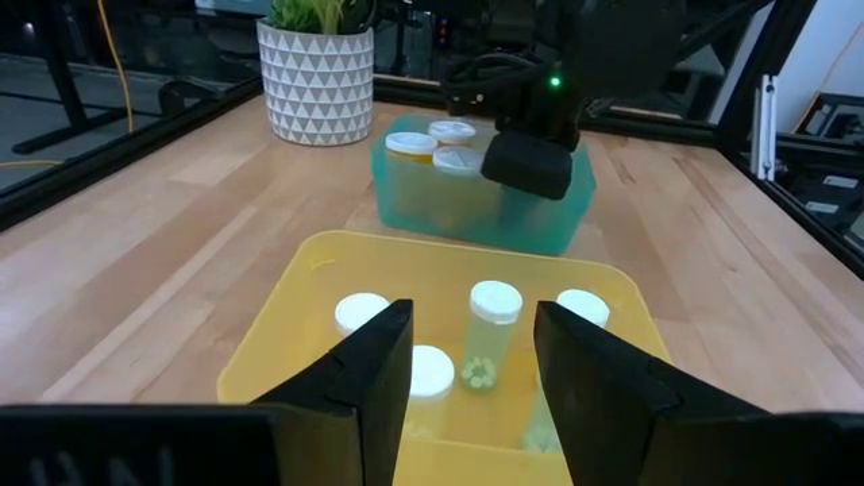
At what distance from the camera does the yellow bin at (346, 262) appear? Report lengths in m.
About 0.263 m
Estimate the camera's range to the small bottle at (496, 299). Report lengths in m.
About 0.226 m
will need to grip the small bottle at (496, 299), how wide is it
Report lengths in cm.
About 2.2 cm
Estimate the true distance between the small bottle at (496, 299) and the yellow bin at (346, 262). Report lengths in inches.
About 3.7 in
